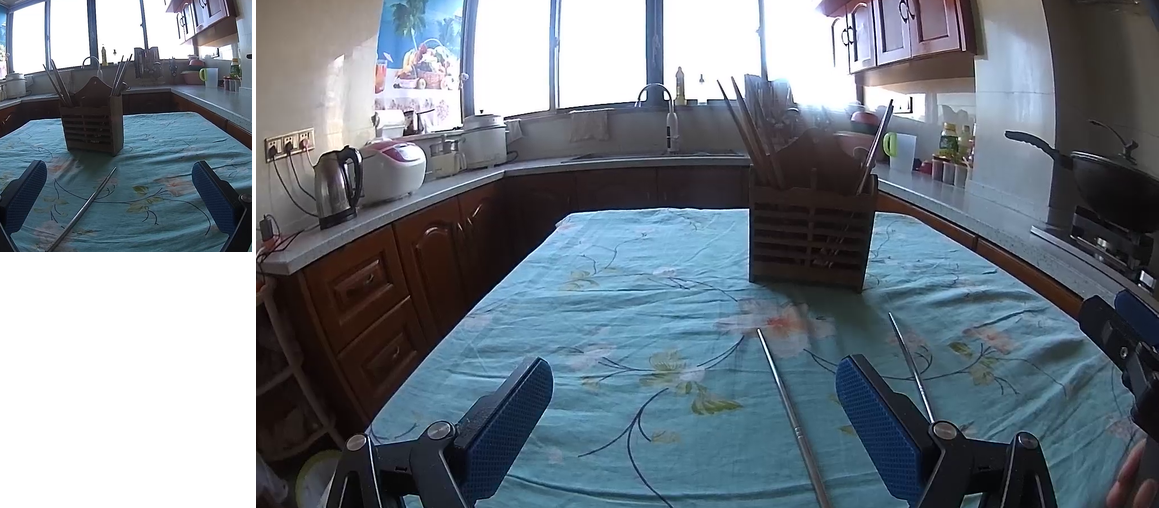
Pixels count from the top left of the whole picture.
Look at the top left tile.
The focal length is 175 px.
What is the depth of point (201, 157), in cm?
33.1
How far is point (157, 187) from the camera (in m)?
0.258
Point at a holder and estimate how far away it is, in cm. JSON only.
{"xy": [93, 126], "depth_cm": 40.1}
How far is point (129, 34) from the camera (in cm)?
205.0
